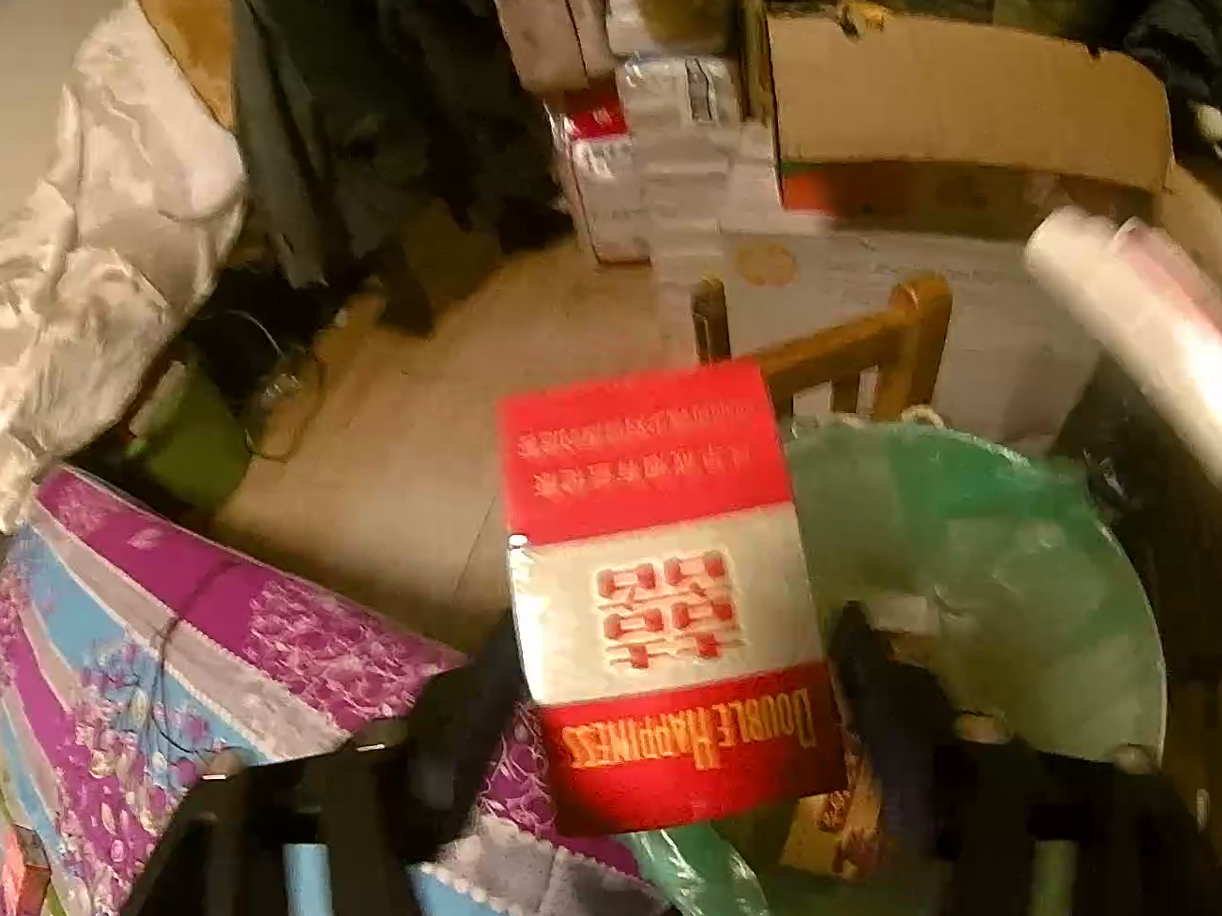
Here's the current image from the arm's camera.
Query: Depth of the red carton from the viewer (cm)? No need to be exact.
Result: roughly 10 centimetres
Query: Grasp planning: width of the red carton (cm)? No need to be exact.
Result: roughly 6 centimetres
